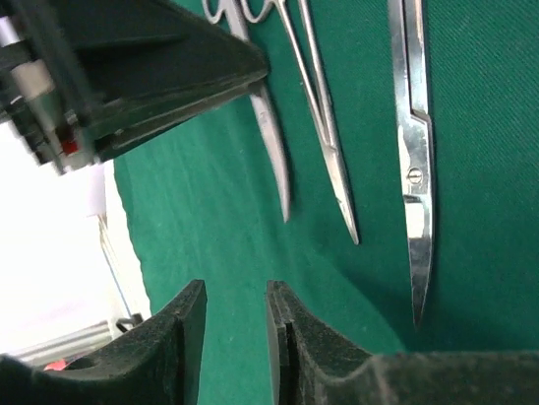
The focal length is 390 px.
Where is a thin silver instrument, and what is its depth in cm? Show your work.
Location: (412, 117)
Edge pixels: (400, 163), (433, 160)
Span in the image = sqrt((433 - 400)^2 + (163 - 160)^2) = 33 px
Actual span ≈ 1.0 cm
Distance from the camera = focal length * actual span / span in the image = 390 * 1.0 / 33 = 11.8 cm
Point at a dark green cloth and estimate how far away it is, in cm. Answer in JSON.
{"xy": [198, 187], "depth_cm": 26.0}
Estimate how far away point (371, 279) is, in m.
0.144
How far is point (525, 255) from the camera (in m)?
0.097
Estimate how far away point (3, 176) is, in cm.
50.9
